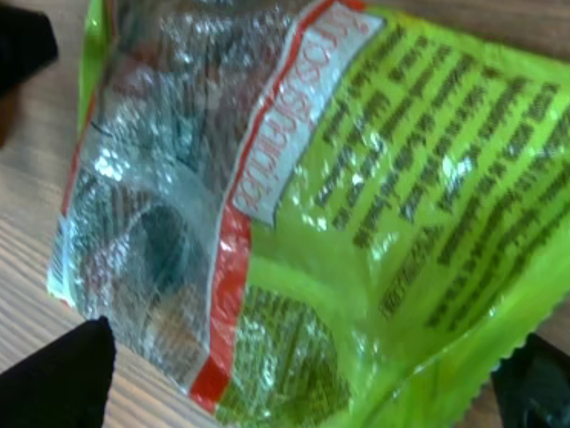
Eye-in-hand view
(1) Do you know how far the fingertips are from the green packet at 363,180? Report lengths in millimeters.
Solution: 34
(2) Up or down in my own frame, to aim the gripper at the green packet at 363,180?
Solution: up
